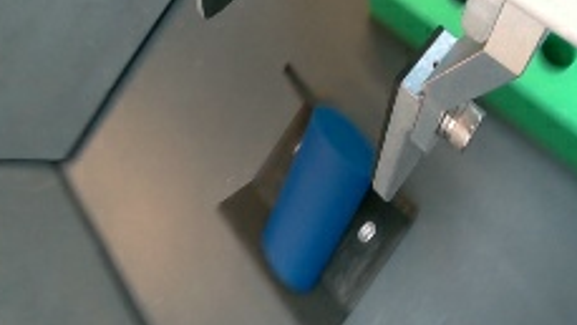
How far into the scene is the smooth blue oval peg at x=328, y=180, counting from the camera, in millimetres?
About 256 millimetres.
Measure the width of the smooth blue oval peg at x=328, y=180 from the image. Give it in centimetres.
Around 5.3 centimetres across.
